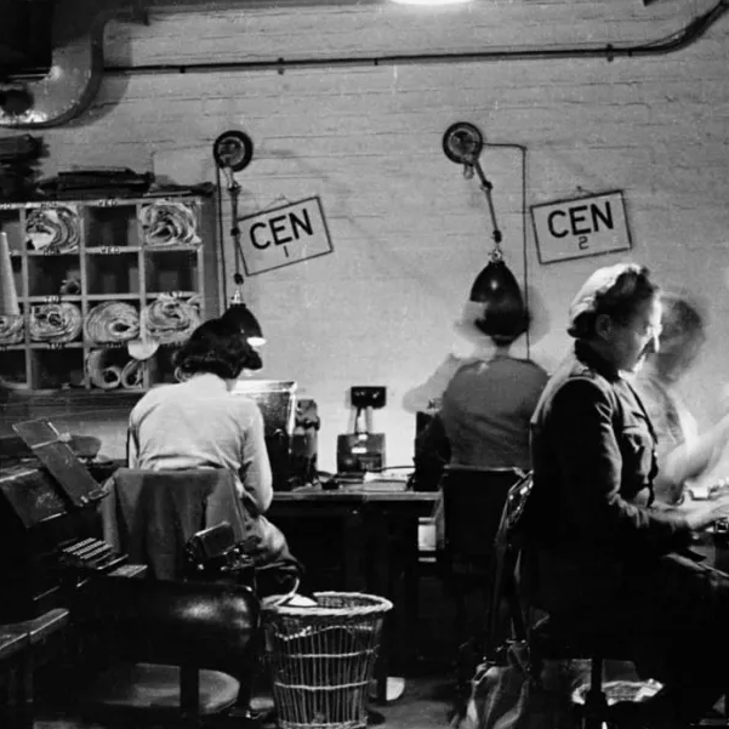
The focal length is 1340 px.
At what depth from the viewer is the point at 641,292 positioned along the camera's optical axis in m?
3.74

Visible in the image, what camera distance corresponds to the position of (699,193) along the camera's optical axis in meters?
7.27

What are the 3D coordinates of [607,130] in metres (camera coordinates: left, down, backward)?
(-1.32, -1.27, -7.33)

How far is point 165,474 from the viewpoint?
5.02 meters

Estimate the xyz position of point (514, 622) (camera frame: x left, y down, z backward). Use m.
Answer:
(-0.42, 0.72, -3.72)

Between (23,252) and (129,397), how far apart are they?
1.00 meters

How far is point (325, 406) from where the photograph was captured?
7.52m

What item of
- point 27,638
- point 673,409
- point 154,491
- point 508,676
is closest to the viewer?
point 27,638

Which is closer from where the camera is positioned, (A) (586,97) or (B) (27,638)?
(B) (27,638)

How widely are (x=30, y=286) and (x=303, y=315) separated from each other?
1.51 metres

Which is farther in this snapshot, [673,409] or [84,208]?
[84,208]

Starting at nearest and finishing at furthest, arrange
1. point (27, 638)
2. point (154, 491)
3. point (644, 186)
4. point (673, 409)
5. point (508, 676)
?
point (27, 638) → point (508, 676) → point (154, 491) → point (673, 409) → point (644, 186)

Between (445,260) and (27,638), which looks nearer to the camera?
(27,638)

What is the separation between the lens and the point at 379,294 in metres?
7.49

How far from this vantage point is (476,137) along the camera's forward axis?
736cm

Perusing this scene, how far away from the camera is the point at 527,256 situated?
7389 mm

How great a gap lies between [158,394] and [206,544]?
193 centimetres

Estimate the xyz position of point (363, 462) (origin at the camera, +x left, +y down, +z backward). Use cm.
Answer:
(1, 52, -716)

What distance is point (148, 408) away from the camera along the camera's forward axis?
215 inches

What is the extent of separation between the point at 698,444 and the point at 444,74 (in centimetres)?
384

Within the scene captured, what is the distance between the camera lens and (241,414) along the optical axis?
5.45m

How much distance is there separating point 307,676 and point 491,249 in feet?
9.62

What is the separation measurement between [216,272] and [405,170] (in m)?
1.21
